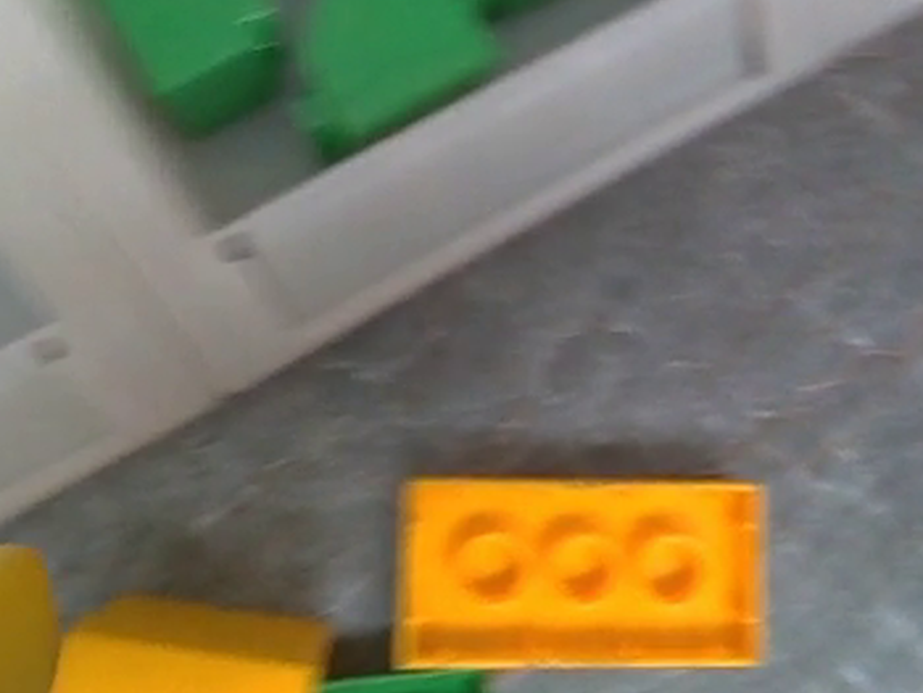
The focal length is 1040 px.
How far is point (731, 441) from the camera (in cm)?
20.2
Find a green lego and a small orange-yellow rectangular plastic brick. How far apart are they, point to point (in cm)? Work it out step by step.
Green lego: pixel (196, 27), depth ≈ 16.8 cm
Small orange-yellow rectangular plastic brick: pixel (528, 573), depth ≈ 18.1 cm
Difference across the image ≈ 10.7 cm
Depth difference = 18.1 − 16.8 = 1.3 cm
Straight-line distance = √(difference across the image² + depth difference²) = √(10.7² + 1.3²) = 10.8 cm
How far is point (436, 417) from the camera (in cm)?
19.7
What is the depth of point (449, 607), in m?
0.179
